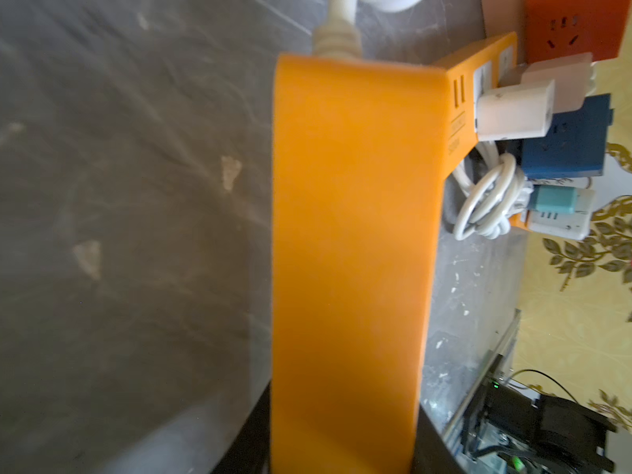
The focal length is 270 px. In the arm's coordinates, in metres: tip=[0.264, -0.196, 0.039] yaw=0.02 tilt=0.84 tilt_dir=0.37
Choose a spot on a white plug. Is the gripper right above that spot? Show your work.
White plug: at (514, 111)
Going straight down, the gripper lands at: (280, 340)
Error right in the image ≈ 0.129 m
Error up in the image ≈ 0.098 m
Image right, in the arm's axes = (cos(yaw), sin(yaw)) = (cos(0.02), sin(0.02)) = (1.000, 0.020)
Image up, in the arm's axes = (-sin(yaw), cos(yaw)) = (-0.020, 1.000)
Move = error right * image right + error up * image up = 0.129 * (1.000, 0.020) + 0.098 * (-0.020, 1.000) = (0.127, 0.101) m
Goal = tip + move = (0.264, -0.196) + (0.127, 0.101) = (0.391, -0.095) m
Length of the move = sqrt(0.127^2 + 0.101^2) = 0.162 m
Lined up (within 0.02 m)? 0.162 >= 0.02, so no
